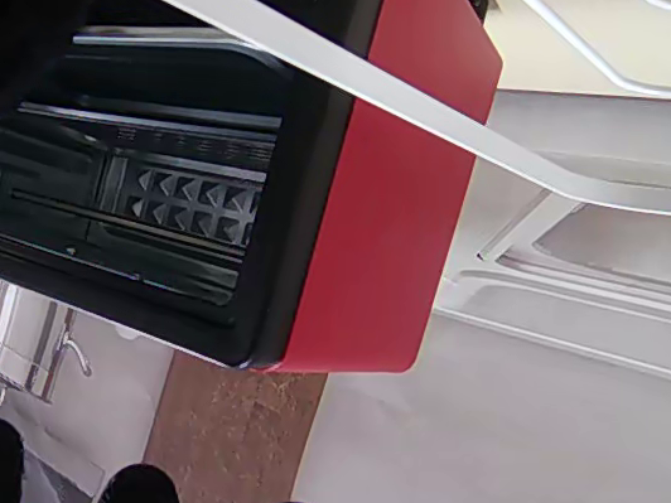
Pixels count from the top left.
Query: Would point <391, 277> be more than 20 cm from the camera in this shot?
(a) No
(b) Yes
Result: b
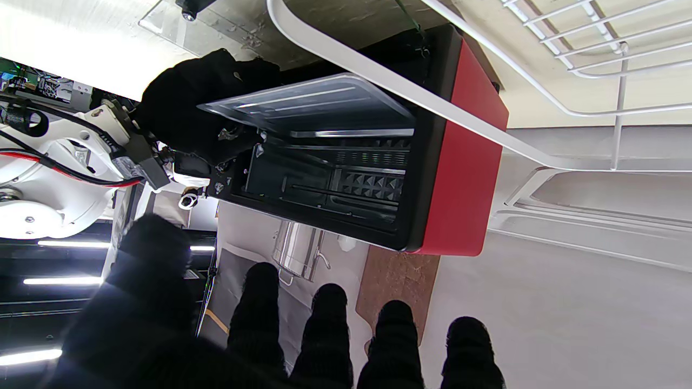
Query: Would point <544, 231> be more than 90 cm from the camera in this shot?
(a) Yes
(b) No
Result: b
